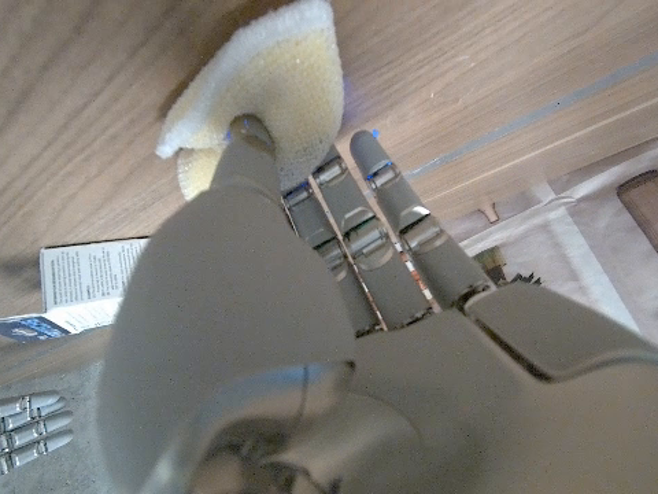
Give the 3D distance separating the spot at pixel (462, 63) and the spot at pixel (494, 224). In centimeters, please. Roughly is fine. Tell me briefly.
Close to 37 centimeters.
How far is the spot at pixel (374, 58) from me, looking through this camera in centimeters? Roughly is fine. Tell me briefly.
Looks like 13 centimeters.
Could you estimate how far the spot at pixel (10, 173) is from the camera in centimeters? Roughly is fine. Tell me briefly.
Roughly 13 centimeters.
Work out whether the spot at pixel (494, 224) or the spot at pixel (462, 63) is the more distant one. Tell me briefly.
The spot at pixel (494, 224), I'd say.
